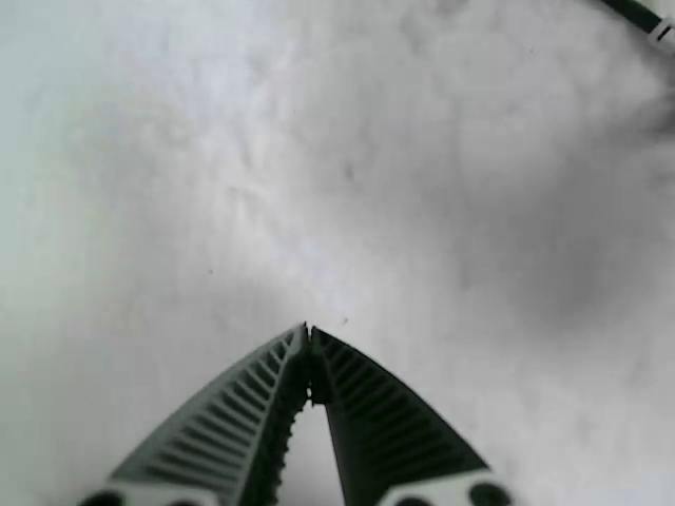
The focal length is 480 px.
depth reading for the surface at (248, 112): 151 mm
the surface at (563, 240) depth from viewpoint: 136 mm
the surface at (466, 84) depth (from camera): 140 mm
